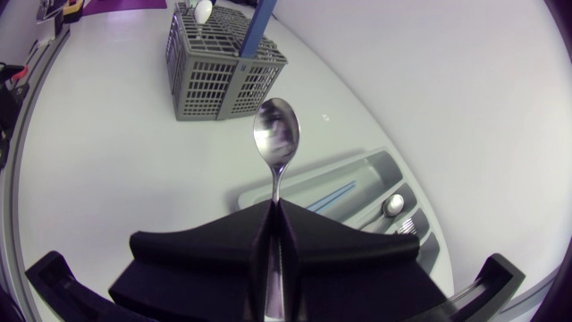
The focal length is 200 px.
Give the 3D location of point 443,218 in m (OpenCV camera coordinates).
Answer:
(0.551, 0.225, 0.478)

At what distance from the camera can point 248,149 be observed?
0.309 meters

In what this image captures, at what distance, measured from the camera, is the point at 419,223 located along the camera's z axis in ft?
1.121

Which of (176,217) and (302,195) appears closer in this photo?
(176,217)

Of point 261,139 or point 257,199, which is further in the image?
point 257,199

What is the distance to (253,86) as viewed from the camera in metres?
0.283

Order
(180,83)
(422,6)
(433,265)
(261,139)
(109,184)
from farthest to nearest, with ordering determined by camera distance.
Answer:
1. (422,6)
2. (433,265)
3. (180,83)
4. (109,184)
5. (261,139)

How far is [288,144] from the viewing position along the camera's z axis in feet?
0.355

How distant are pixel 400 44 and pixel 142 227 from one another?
0.763 metres

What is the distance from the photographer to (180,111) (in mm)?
258

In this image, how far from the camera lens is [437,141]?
482 mm

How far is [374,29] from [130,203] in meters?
0.788

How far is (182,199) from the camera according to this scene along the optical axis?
0.711ft

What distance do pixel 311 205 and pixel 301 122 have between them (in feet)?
0.602

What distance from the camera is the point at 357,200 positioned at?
34.9 centimetres

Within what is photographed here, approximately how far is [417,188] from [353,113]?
0.312 metres

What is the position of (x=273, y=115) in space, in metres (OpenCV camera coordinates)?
(-0.002, -0.019, 0.110)

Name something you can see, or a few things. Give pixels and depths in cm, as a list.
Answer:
- organizer [376, 170]: 42.6 cm
- spoon [275, 134]: 11.0 cm
